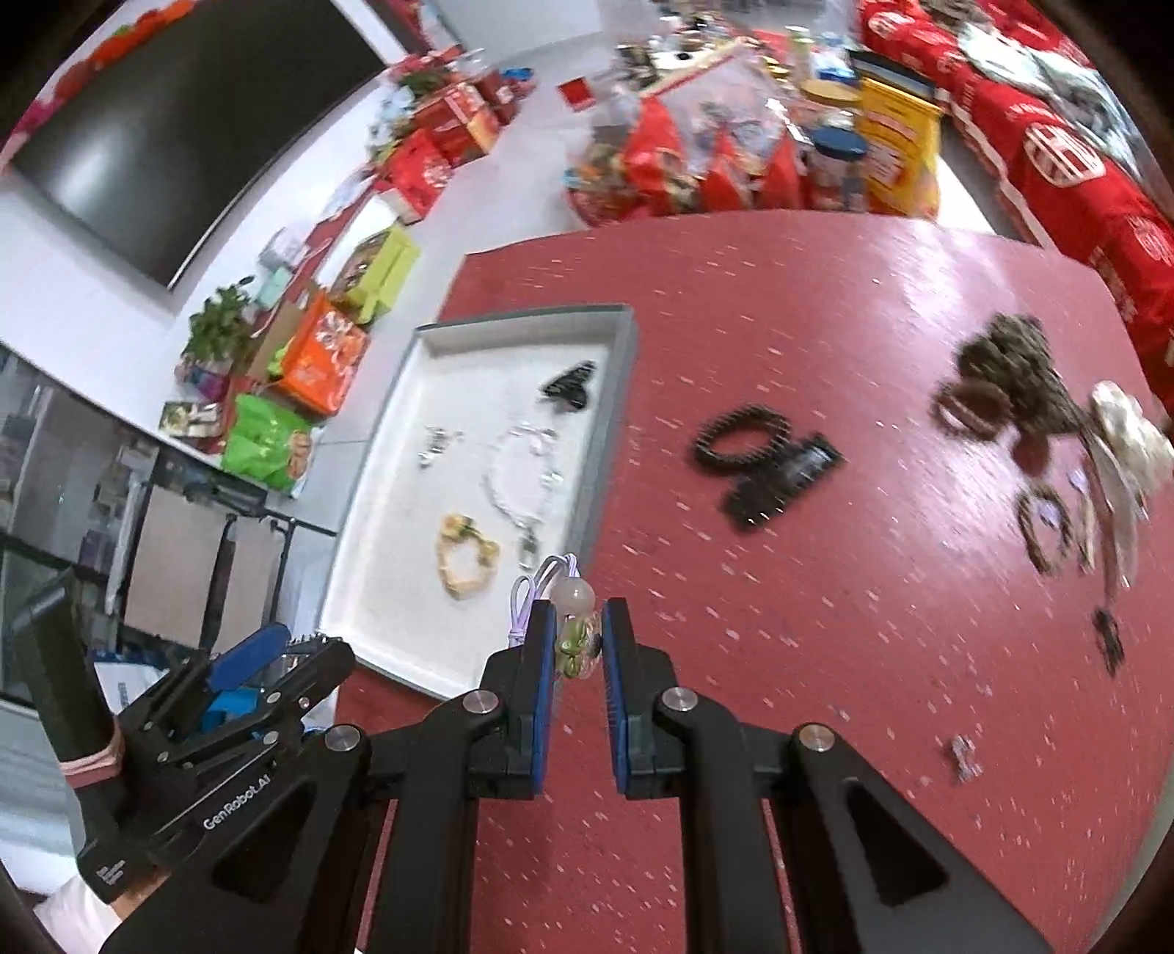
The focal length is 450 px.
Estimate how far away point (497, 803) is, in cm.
25.2
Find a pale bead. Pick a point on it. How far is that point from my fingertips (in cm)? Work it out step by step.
Where the fingertips would meet: pixel (578, 625), depth ≈ 12.9 cm
Pale bead: pixel (572, 594), depth ≈ 13.1 cm
Forward = object depth - fingertip depth = 13.1 - 12.9 = 0.2 cm
Right of the fingertips ≈ -0.2 cm
Down from the fingertips ≈ -0.9 cm
Distance = sqrt(forward^2 + right^2 + down^2) = sqrt(0.2^2 + (-0.2)^2 + (-0.9)^2) = 0.9 cm
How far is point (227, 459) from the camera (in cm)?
108.1
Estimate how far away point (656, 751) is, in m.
0.066
